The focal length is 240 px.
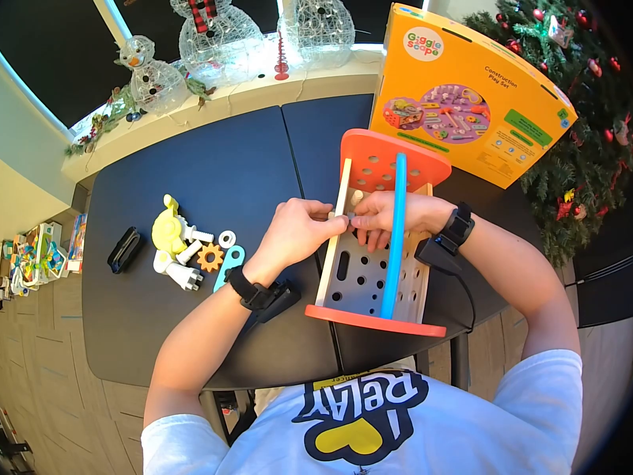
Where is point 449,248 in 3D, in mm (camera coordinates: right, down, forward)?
(183, 16, 296)

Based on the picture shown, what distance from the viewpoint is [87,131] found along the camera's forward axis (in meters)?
1.018

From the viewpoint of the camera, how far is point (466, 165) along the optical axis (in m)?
0.471

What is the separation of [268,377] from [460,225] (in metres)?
0.385

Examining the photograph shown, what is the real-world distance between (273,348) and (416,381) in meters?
0.239

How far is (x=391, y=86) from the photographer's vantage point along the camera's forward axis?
0.360 meters

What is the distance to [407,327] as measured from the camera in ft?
0.784

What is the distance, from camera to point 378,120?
0.452m

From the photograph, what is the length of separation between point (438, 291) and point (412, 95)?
364mm

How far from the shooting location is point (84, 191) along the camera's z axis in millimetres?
1305

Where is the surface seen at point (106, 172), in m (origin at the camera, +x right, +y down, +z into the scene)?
(-0.641, -0.202, 0.520)

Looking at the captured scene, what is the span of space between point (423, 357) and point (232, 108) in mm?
1428

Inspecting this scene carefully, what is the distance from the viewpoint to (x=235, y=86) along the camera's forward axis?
3.510 ft

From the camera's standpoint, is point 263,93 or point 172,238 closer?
point 172,238

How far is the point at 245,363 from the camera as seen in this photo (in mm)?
375

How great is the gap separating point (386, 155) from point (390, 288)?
194 mm

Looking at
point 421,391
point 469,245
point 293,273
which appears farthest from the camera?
point 293,273

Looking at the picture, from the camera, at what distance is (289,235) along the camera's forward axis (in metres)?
0.296

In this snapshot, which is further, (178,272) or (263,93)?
(263,93)

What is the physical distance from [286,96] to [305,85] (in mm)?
123

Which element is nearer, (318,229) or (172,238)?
(318,229)

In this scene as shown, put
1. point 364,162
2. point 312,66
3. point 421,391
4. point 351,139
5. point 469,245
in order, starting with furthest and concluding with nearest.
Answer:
1. point 312,66
2. point 364,162
3. point 351,139
4. point 469,245
5. point 421,391

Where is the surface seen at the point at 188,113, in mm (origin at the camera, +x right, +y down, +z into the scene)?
(-699, -698, 1088)
